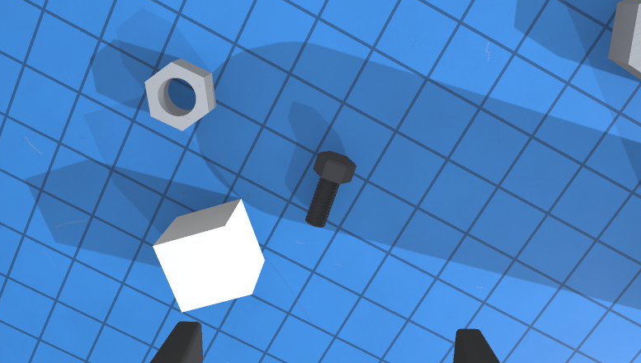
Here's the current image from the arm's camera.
Query: From the viewpoint of this shot, is the block at (210, 256) under 0.5 meters away? Reply YES or NO.
Result: YES.
Query: Estimate the distance from the camera to the bolt at (328, 185). Measure in m. Tell me briefly.
Result: Maybe 0.259 meters.
Query: Is the nut at (164, 102) less than 0.51 meters from the camera? Reply YES or NO.
Result: YES.
Query: At what distance from the camera does the spot at (487, 271) appear in m? Tell me briefly.
Result: 0.279 meters, roughly.
Query: Along the viewing direction, how far away is the spot at (394, 238) in m? Tell me briefly.
Result: Somewhere near 0.278 meters.
Query: So how far away from us is the spot at (209, 144) in this picture in m? Answer in a sentence.
Result: It's about 0.270 meters away.
